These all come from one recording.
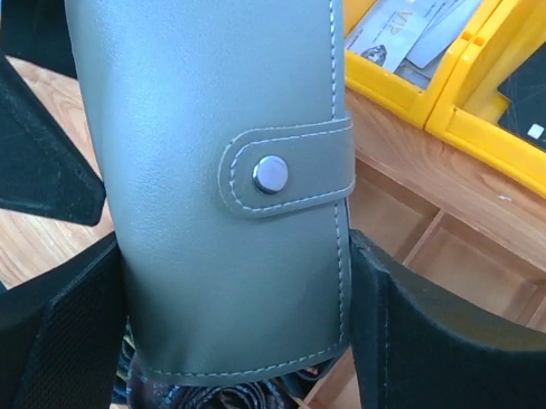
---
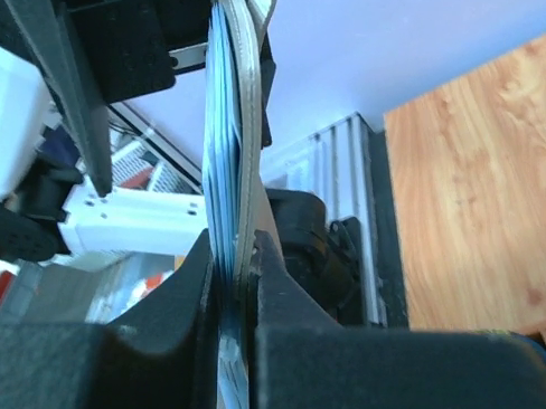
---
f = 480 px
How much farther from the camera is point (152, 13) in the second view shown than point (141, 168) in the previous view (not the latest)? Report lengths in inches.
3.9
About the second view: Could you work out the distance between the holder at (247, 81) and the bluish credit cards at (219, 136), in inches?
0.5
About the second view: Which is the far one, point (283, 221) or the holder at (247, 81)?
point (283, 221)
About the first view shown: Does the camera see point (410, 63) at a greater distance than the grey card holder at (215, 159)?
yes
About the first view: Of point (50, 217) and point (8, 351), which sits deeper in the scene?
point (50, 217)
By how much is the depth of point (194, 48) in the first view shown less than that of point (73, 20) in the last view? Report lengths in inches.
3.6
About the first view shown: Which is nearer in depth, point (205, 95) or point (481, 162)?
point (205, 95)
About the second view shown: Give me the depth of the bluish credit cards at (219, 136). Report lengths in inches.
4.1
